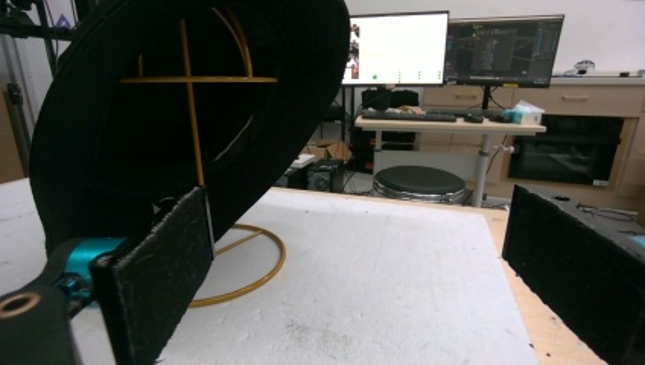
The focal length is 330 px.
[request] For this photo, is the hat at 291,92 or the point at 458,99 closer to the camera?
[reply] hat at 291,92
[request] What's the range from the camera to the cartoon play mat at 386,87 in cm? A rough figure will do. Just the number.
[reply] No cartoon play mat in view.
